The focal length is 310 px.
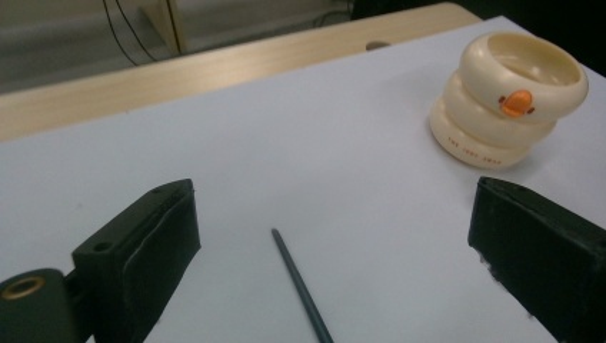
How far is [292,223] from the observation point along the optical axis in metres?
0.25

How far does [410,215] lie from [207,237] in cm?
17.0

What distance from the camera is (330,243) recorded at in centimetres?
24.6

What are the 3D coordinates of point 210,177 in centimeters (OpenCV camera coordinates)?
(-8.0, 0.5, 27.0)

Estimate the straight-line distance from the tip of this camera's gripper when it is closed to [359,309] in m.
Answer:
0.14

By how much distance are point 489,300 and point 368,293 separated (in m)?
0.09

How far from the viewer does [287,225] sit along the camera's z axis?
0.25m

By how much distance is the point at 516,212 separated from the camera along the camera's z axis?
76 mm

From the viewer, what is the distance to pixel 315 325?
8.17 inches

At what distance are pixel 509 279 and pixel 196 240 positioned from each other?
0.277ft

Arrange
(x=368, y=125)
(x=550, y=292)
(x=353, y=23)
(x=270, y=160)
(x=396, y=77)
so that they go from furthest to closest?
(x=353, y=23) → (x=396, y=77) → (x=368, y=125) → (x=270, y=160) → (x=550, y=292)

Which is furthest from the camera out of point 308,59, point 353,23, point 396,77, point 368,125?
point 353,23

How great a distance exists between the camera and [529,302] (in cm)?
7.4

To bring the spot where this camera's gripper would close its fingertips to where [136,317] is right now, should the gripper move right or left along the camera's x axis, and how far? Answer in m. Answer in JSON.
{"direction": "left", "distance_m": 0.044}

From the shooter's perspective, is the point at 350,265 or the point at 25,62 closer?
the point at 350,265

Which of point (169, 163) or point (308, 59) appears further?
point (308, 59)

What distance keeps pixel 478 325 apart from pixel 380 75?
28.7 cm

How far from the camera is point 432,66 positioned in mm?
411

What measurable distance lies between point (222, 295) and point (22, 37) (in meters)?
1.64

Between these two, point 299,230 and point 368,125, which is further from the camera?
point 368,125

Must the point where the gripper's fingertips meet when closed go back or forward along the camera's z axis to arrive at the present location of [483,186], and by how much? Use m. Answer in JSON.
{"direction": "back", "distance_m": 0.027}

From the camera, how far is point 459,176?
0.30 m

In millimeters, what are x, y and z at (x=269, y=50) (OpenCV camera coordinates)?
(-46, -167, 427)

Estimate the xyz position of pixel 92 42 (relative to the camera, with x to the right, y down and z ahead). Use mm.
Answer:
(-920, -566, 1341)

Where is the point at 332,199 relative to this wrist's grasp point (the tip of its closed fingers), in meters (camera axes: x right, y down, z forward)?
(0.016, 0.016, 0.157)

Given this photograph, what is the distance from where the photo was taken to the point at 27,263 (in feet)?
0.69

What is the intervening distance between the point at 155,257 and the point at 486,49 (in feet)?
0.96
